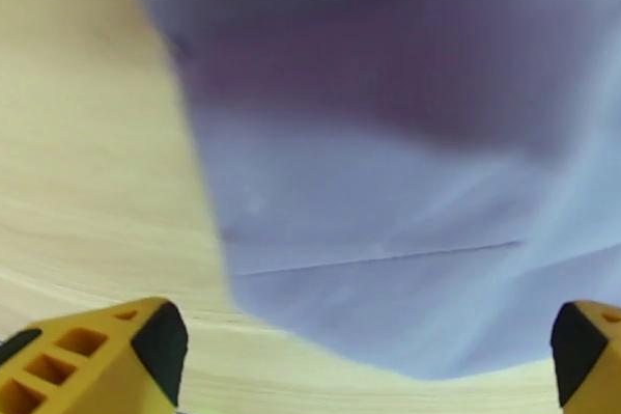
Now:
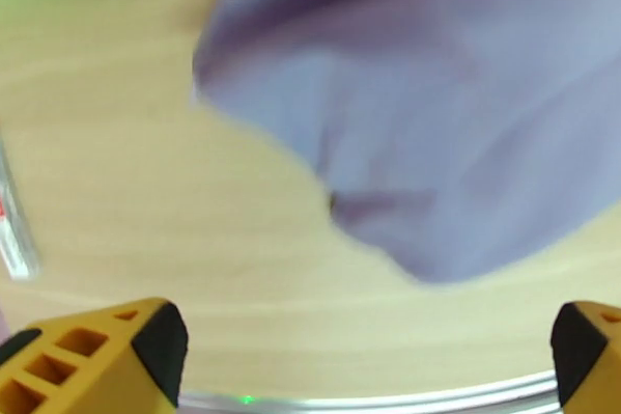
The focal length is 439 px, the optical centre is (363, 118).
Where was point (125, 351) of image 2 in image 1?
on the gripper
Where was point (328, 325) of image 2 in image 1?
[326, 359]
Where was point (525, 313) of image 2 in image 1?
hidden
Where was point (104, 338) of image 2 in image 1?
on the gripper
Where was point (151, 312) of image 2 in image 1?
on the gripper
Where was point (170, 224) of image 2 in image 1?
[115, 203]
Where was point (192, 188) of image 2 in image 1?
[148, 155]
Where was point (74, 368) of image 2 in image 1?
on the gripper
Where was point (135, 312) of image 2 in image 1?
on the gripper
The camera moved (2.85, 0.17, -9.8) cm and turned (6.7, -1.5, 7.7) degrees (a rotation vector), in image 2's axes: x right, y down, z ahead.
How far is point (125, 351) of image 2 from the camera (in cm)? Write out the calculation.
Same point in image 1: it moves with the camera, so can't triangulate
Estimated depth ~ 6.4 cm
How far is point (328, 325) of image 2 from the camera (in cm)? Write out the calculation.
Same point in image 1: (326, 359)
Lens distortion: too large to triangulate
Estimated depth ~ 27.8 cm
